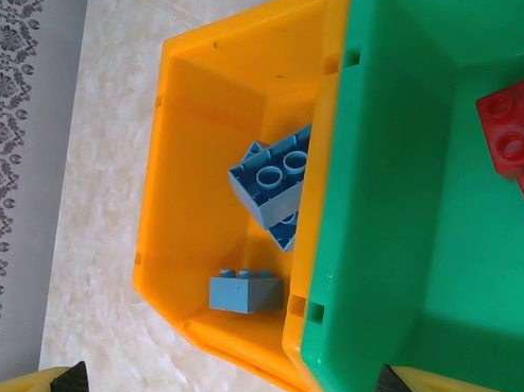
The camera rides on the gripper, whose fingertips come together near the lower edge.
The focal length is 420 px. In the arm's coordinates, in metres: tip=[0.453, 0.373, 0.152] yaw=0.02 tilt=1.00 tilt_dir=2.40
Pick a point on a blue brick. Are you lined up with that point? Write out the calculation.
Blue brick: pixel (266, 182)
Where the gripper would land, going straight down: (455, 343)
Error right in the image ≈ -0.066 m
Error up in the image ≈ 0.078 m
Image right, in the arm's axes = (cos(yaw), sin(yaw)) = (cos(0.02), sin(0.02)) = (1.000, 0.020)
Image up, in the arm's axes = (-sin(yaw), cos(yaw)) = (-0.020, 1.000)
Move = error right × image right + error up × image up = -0.066 × (1.000, 0.020) + 0.078 × (-0.020, 1.000) = (-0.068, 0.077) m
Target = tip + move = (0.453, 0.373) + (-0.068, 0.077) = (0.385, 0.450) m
Distance to move = √((-0.068)² + 0.077²) = 0.103 m
Lined up (within 0.02 m)? 0.103 ≥ 0.02, so no
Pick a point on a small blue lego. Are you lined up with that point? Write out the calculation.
Small blue lego: pixel (247, 291)
Where the gripper would land, going straight down: (455, 343)
Error right in the image ≈ -0.098 m
Error up in the image ≈ 0.024 m
Image right, in the arm's axes = (cos(yaw), sin(yaw)) = (cos(0.02), sin(0.02)) = (1.000, 0.020)
Image up, in the arm's axes = (-sin(yaw), cos(yaw)) = (-0.020, 1.000)
Move = error right × image right + error up × image up = -0.098 × (1.000, 0.020) + 0.024 × (-0.020, 1.000) = (-0.098, 0.022) m
Target = tip + move = (0.453, 0.373) + (-0.098, 0.022) = (0.355, 0.395) m
Distance to move = √((-0.098)² + 0.022²) = 0.100 m
Lined up (within 0.02 m)? 0.100 ≥ 0.02, so no
